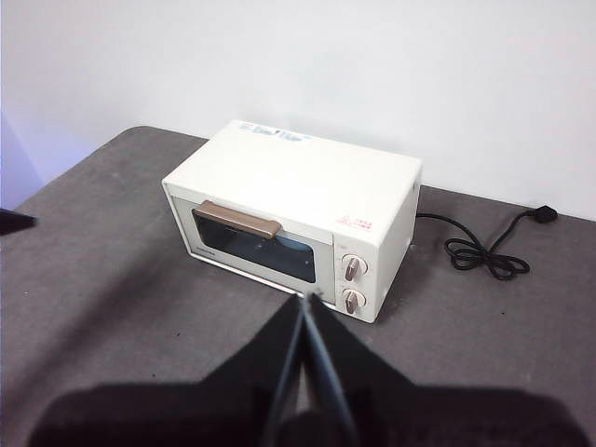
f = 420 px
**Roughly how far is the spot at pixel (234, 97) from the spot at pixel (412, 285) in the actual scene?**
about 60.2 cm

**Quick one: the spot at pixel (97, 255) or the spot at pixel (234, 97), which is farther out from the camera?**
the spot at pixel (234, 97)

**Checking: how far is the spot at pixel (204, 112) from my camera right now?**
about 107.3 cm

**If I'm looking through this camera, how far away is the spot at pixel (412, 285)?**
about 73.6 cm

